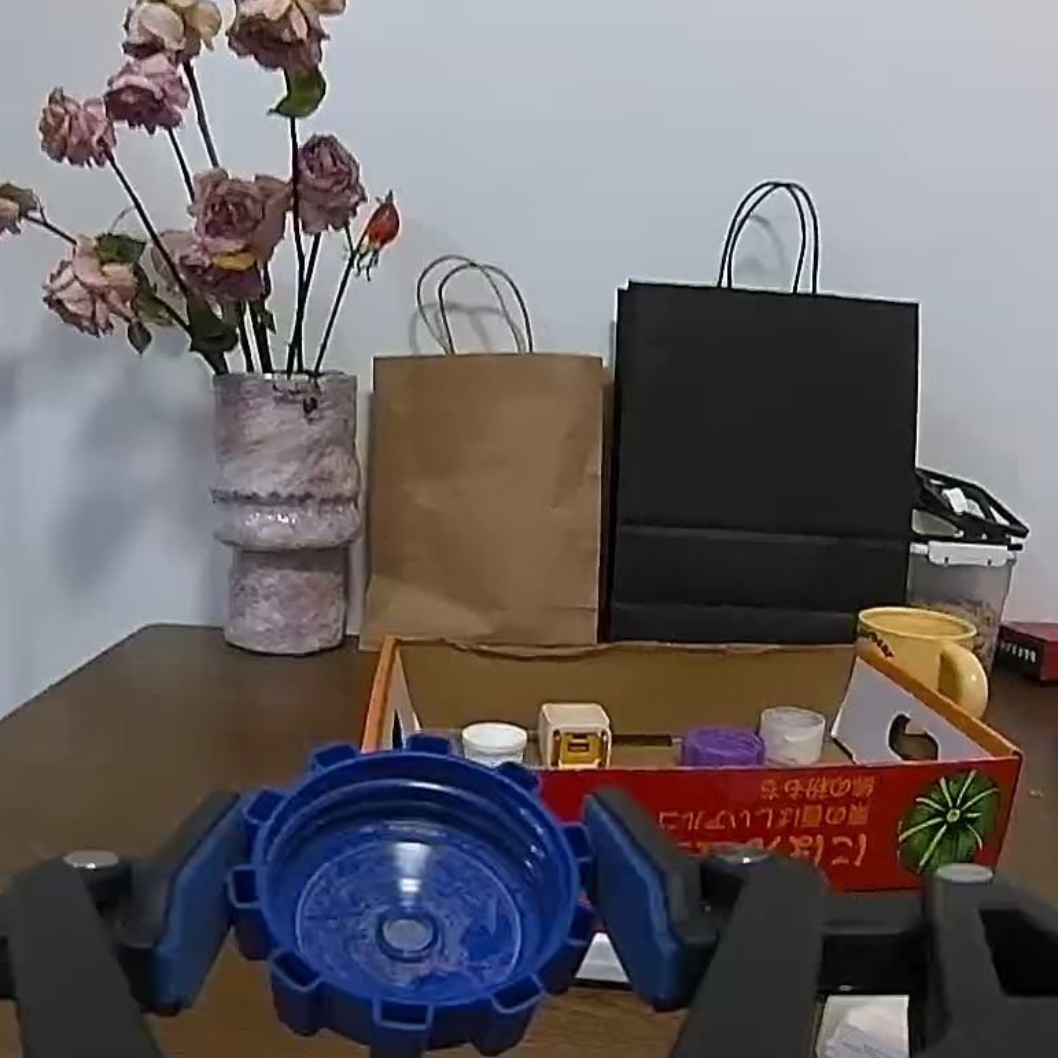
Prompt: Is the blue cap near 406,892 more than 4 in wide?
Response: no

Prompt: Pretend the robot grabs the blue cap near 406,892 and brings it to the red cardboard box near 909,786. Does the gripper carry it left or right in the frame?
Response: right

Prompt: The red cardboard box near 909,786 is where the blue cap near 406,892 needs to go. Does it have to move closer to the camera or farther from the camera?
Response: farther

